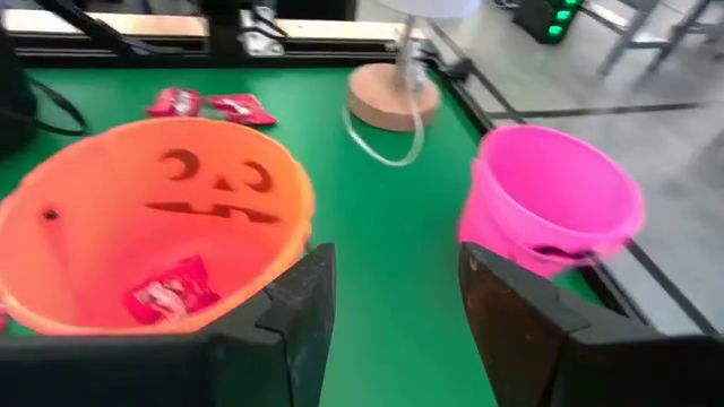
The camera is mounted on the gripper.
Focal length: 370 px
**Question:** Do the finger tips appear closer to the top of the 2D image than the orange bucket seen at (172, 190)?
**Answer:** no

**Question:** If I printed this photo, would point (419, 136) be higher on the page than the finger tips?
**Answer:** yes

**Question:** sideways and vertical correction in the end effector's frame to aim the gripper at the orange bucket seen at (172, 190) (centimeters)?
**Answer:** left by 17.4 cm, down by 4.7 cm

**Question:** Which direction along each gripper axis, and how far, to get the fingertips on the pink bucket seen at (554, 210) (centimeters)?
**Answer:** right by 20.7 cm, down by 9.8 cm, forward by 28.6 cm

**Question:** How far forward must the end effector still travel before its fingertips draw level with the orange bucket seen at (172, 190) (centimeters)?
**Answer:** 20.5 cm

